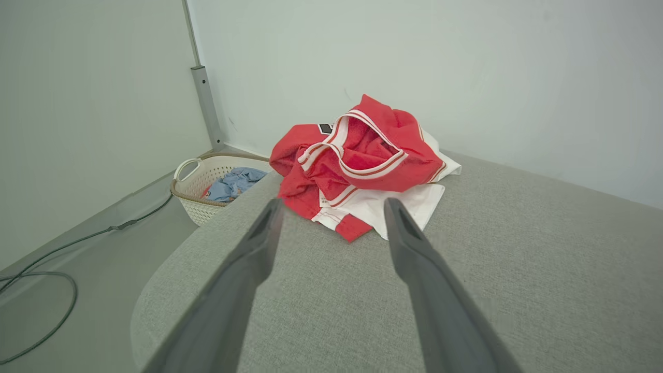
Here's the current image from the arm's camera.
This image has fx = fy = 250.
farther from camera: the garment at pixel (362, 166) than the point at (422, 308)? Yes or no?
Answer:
Yes.
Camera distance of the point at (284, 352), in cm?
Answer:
Looks like 20.3 centimeters.
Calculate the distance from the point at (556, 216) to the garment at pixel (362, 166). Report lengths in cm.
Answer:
26.5 centimeters
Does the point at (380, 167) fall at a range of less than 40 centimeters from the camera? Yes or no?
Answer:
Yes.
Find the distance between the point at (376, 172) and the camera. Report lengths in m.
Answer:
I'd say 0.264 meters.
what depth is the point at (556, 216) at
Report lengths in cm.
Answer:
Estimated at 31.3 centimeters.
